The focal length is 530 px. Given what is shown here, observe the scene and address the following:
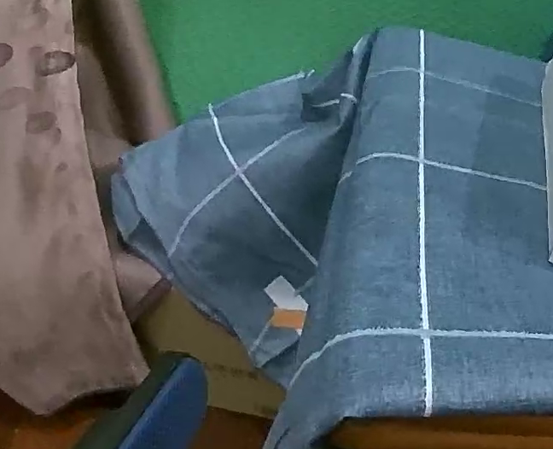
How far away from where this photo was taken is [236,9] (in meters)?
0.566

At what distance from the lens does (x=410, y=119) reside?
316 millimetres

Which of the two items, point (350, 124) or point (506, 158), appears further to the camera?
point (350, 124)

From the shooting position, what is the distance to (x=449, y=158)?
28.7cm

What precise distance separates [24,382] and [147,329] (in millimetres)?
180

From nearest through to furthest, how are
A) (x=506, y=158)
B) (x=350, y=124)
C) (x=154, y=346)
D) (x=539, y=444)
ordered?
(x=539, y=444) → (x=506, y=158) → (x=350, y=124) → (x=154, y=346)

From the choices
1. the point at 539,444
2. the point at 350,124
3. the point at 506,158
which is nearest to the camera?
the point at 539,444

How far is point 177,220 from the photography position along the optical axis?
0.498 meters

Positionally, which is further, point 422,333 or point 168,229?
point 168,229

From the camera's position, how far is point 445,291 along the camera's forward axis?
0.205 metres

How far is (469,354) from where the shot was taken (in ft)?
0.579

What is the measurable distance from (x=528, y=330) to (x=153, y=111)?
1.658 ft

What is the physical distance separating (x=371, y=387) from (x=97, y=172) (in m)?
0.452

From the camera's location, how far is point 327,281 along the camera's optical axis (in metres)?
0.227

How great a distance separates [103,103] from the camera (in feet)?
1.991

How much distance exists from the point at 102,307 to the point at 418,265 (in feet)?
1.360

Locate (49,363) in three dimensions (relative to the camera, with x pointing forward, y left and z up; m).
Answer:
(0.567, 0.278, -0.159)

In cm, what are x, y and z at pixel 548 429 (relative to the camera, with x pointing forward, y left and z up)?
(16.2, -9.4, -7.7)

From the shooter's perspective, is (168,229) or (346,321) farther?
(168,229)

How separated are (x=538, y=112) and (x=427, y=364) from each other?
0.260m

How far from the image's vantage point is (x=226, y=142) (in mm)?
494

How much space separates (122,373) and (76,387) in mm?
71

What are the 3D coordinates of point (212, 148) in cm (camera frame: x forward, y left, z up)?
(49.4, 6.3, 7.1)
